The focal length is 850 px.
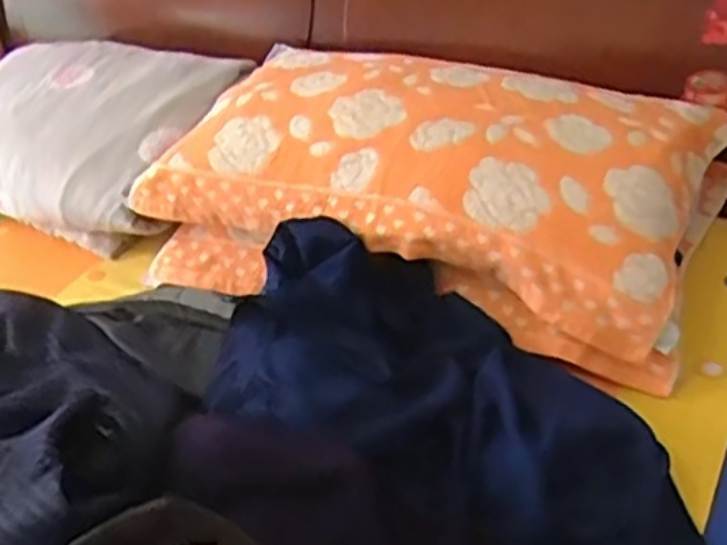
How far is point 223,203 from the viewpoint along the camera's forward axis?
3.647ft

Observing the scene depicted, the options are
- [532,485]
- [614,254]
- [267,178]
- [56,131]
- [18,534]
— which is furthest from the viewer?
[56,131]

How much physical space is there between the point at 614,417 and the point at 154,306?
0.549m

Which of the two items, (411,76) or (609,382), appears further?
(411,76)

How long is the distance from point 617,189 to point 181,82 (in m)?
0.740

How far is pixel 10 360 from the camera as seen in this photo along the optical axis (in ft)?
3.272

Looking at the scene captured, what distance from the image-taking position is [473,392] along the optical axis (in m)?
0.914

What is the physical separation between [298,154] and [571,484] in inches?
20.19

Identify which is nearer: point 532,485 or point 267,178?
point 532,485

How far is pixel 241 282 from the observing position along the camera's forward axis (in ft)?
3.840

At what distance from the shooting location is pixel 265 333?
3.223 ft

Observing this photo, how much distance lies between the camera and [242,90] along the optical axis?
1.174 m

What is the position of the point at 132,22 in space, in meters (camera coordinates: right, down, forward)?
(-0.439, -0.476, 1.618)

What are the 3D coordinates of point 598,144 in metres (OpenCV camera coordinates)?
(0.276, -0.150, 1.001)

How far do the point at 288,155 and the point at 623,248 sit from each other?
41.9cm

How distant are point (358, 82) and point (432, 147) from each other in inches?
6.75

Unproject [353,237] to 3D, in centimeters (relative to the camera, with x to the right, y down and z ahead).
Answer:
(-1.1, -4.2, 101.4)

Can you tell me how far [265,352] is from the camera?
96.5cm

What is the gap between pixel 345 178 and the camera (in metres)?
1.027

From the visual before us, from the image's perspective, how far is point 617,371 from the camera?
0.977 meters

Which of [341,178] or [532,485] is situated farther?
[341,178]

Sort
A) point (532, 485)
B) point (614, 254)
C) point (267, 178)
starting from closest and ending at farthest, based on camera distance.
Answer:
point (532, 485)
point (614, 254)
point (267, 178)

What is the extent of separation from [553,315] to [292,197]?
0.347 metres
